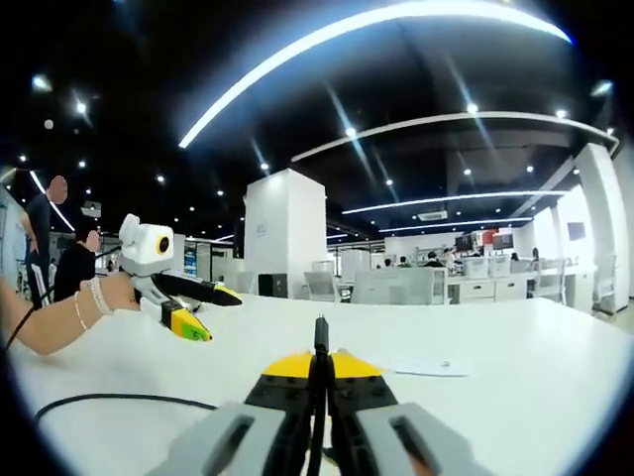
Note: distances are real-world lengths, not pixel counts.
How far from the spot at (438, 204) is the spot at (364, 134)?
3.48m

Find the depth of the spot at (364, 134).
2.33m

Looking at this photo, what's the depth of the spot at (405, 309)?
0.76m

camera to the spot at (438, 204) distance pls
4.71m

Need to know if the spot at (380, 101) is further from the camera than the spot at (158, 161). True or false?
False

